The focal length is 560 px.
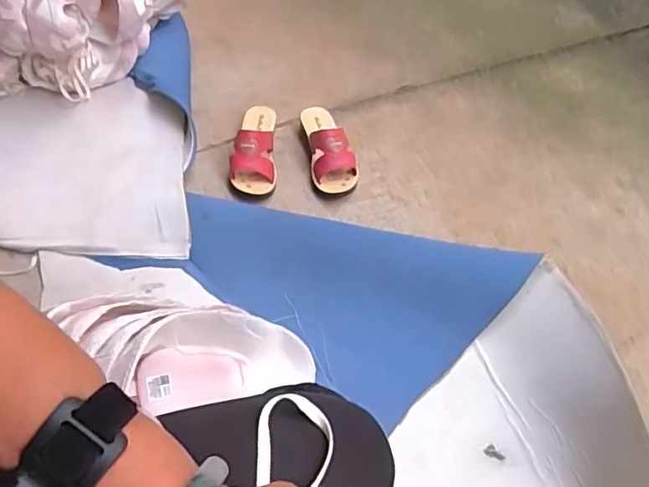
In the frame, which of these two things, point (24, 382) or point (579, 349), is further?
point (579, 349)

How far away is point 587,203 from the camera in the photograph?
109.7 cm

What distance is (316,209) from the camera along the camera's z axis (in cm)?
101.5

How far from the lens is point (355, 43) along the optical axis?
1.338m

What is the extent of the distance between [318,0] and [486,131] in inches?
22.62

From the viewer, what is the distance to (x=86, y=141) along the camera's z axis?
1013 millimetres

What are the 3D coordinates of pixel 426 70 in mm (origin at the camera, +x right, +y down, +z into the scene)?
(236, -405, 1325)

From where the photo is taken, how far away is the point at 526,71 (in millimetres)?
1358

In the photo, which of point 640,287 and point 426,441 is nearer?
point 426,441

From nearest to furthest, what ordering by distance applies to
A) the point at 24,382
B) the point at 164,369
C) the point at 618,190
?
1. the point at 24,382
2. the point at 164,369
3. the point at 618,190

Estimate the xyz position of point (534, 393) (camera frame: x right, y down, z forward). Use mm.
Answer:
(298, 214, 818)

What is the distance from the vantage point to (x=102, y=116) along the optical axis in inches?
42.41

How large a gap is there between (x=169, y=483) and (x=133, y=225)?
72.7 cm

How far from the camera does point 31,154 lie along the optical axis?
0.996m

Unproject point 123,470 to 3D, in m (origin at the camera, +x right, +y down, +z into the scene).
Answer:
(-0.091, 0.103, 0.248)

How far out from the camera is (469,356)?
86.7 centimetres

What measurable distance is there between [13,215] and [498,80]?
107.0 cm

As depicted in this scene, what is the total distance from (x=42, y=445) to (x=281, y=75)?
1.091m

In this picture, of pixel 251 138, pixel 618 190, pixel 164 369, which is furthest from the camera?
pixel 618 190

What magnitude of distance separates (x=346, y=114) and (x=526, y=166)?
0.376 metres

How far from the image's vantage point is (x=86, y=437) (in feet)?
0.795

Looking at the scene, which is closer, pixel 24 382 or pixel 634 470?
pixel 24 382

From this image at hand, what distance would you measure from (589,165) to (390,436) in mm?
724
